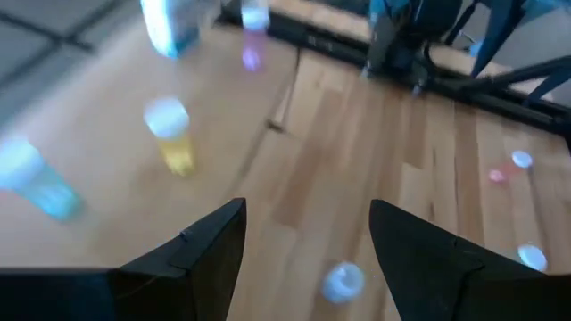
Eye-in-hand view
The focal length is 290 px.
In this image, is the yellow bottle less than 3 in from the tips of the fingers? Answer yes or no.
no
